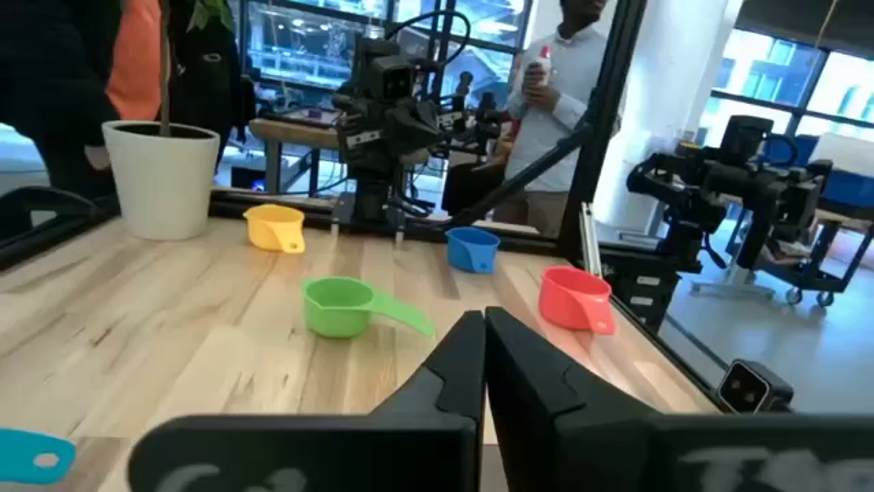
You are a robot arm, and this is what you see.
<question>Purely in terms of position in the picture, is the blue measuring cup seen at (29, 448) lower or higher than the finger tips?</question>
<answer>Lower</answer>
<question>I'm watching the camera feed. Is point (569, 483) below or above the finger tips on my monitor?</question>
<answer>Below</answer>
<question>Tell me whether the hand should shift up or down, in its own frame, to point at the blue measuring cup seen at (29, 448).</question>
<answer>Down</answer>
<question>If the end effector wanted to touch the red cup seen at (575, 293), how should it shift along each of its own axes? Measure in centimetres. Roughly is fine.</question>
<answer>Right 15 cm, down 17 cm and forward 38 cm</answer>
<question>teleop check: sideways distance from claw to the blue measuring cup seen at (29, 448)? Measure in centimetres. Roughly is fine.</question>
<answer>Left 24 cm</answer>
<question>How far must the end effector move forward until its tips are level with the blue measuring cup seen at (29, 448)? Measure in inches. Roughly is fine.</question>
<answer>4 in</answer>
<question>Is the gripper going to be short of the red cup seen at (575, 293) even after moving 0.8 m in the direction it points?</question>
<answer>No</answer>
